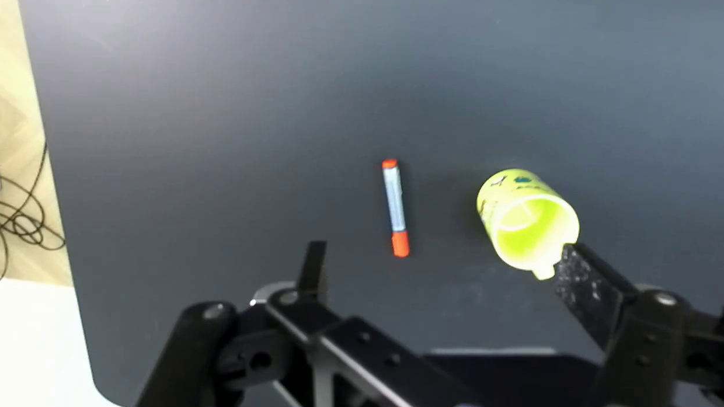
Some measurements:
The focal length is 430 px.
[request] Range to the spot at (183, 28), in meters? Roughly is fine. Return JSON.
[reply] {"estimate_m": 0.48}
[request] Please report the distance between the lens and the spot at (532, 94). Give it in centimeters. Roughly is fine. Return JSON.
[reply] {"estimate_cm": 48}
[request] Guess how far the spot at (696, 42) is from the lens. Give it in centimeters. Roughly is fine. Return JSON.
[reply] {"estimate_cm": 46}
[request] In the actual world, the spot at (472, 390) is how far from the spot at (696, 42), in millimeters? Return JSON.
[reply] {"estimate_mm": 548}
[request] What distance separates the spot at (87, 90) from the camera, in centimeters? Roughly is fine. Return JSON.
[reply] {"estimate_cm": 51}
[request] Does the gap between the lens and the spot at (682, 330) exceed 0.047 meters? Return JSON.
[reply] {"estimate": true}
